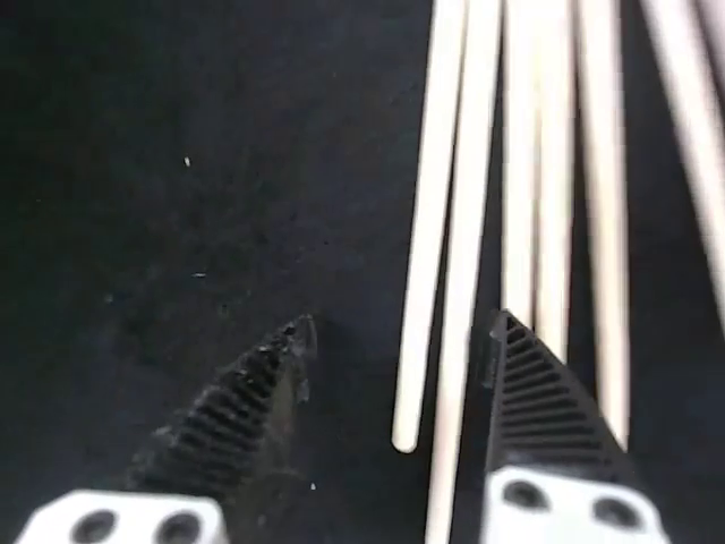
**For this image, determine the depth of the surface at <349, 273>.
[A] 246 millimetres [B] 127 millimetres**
[B] 127 millimetres

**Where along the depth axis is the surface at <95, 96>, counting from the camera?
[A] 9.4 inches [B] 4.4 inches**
[B] 4.4 inches

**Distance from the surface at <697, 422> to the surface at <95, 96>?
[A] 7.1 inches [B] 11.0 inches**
[A] 7.1 inches

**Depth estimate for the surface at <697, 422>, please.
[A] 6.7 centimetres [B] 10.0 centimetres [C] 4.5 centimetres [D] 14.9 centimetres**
[D] 14.9 centimetres

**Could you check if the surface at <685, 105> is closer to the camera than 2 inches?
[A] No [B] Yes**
[A] No

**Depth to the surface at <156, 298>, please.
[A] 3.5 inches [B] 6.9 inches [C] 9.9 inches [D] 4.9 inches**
[D] 4.9 inches

